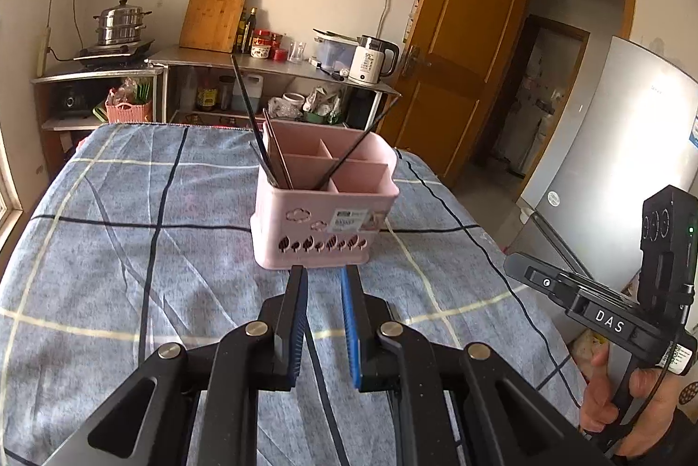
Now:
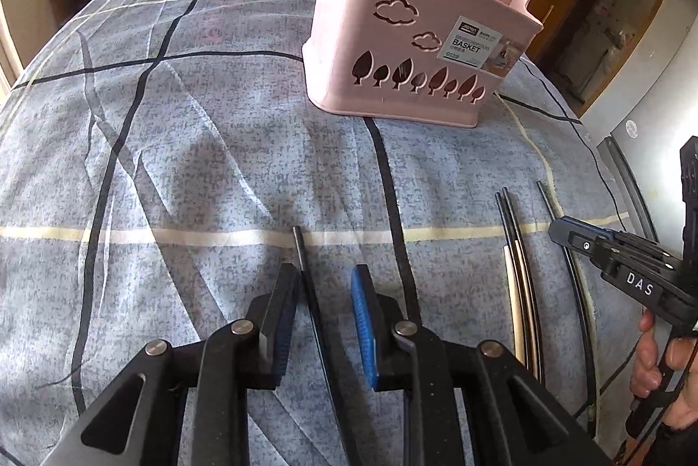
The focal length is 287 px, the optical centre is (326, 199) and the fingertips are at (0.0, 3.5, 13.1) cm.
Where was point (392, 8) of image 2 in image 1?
[295, 214]
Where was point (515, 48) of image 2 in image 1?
[380, 213]
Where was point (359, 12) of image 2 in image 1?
[278, 219]
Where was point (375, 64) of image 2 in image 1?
[291, 241]
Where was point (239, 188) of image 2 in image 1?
[223, 316]
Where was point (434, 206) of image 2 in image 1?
[330, 320]
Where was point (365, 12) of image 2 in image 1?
[281, 219]
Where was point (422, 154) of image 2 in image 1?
[323, 290]
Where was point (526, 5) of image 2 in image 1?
[391, 175]
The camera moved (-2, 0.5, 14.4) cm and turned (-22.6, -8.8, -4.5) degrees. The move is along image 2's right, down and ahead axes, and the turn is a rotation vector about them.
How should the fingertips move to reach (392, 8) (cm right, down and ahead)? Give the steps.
Match in image 1: (295, 214)
Lens distortion: too large to triangulate
Depth by eye ~ 12.6 cm
Right of the camera ~ 3.5 cm
Down from the camera ~ -10.2 cm
From the fingertips = (right, down, depth) - fingertips = (3.5, -10.2, 12.6) - (0.0, 3.5, 13.1) = (3.5, -13.7, -0.5) cm
Is that point where the fingertips would close? no
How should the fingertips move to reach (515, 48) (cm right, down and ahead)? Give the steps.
Match in image 1: (380, 213)
Lens distortion: too large to triangulate
Depth by eye ~ 14.6 cm
Right of the camera ~ 13.1 cm
Down from the camera ~ -10.5 cm
From the fingertips = (right, down, depth) - fingertips = (13.1, -10.5, 14.6) - (0.0, 3.5, 13.1) = (13.1, -14.0, 1.5) cm
Is that point where the fingertips would close? no
